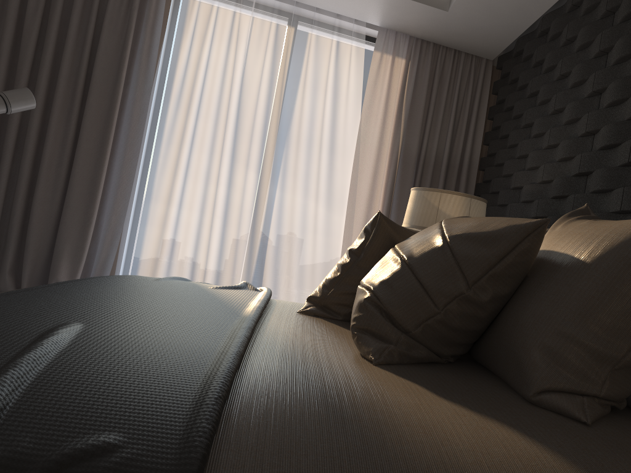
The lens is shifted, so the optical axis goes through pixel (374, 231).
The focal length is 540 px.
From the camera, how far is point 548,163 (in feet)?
9.69

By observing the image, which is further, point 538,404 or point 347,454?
point 538,404

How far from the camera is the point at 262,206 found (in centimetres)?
382

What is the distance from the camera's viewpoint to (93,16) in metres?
3.45

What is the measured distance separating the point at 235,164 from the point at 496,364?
9.48 feet

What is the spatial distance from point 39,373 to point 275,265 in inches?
124

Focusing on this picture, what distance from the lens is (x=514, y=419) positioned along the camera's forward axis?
3.19 feet

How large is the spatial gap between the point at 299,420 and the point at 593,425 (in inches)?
22.3

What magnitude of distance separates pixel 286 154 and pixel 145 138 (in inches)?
37.2

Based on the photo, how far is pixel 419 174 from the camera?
162 inches

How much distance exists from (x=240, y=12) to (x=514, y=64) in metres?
1.96

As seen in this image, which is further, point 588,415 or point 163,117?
point 163,117

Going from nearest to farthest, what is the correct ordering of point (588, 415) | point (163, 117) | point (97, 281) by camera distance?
point (588, 415), point (97, 281), point (163, 117)

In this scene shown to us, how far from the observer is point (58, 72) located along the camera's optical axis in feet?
11.4

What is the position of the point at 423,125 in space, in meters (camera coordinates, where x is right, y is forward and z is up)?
(0.37, 4.22, 0.82)

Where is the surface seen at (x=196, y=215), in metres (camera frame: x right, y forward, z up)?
(-1.23, 3.74, 0.11)

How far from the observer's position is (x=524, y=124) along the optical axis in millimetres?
3404

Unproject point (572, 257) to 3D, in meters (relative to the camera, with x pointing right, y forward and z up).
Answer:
(0.44, 1.21, -0.06)

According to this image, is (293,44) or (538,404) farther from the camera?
(293,44)

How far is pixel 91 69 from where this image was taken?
3521mm

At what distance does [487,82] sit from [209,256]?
8.28ft

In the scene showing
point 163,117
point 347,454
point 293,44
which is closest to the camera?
point 347,454

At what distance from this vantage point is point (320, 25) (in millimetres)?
3952
